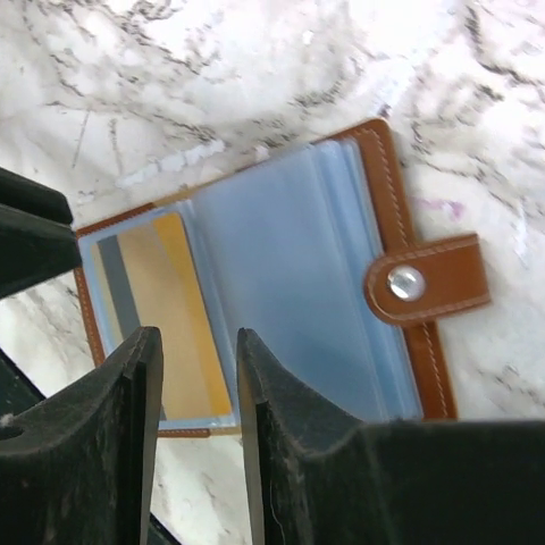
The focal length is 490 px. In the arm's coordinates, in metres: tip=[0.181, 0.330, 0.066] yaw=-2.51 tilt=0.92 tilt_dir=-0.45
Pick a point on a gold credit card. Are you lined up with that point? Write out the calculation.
Gold credit card: at (143, 266)
Spot straight below the gripper: (265, 314)
Offset right in the picture ≈ -0.056 m
Offset up in the picture ≈ 0.017 m
Picture right, in the arm's axes = (cos(yaw), sin(yaw)) = (cos(-2.51), sin(-2.51)) = (-0.807, -0.590)
Picture up, in the arm's axes = (-sin(yaw), cos(yaw)) = (0.590, -0.807)
Move = offset right · picture right + offset up · picture up = -0.056 · (-0.807, -0.590) + 0.017 · (0.590, -0.807) = (0.055, 0.019) m
Goal = tip + move = (0.181, 0.330) + (0.055, 0.019) = (0.236, 0.349) m
Distance to move = √(0.055² + 0.019²) = 0.058 m
Lined up (within 0.02 m)? 0.058 ≥ 0.02, so no
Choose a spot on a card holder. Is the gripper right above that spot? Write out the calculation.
Card holder: at (281, 252)
Spot straight below the gripper: (265, 314)
Offset right in the picture ≈ 0.006 m
Offset up in the picture ≈ 0.024 m
Picture right, in the arm's axes = (cos(yaw), sin(yaw)) = (cos(-2.51), sin(-2.51)) = (-0.807, -0.590)
Picture up, in the arm's axes = (-sin(yaw), cos(yaw)) = (0.590, -0.807)
Move = offset right · picture right + offset up · picture up = 0.006 · (-0.807, -0.590) + 0.024 · (0.590, -0.807) = (0.009, -0.023) m
Goal = tip + move = (0.181, 0.330) + (0.009, -0.023) = (0.190, 0.307) m
Distance to move = √(0.009² + (-0.023)²) = 0.025 m
Lined up (within 0.02 m)? 0.025 ≥ 0.02, so no
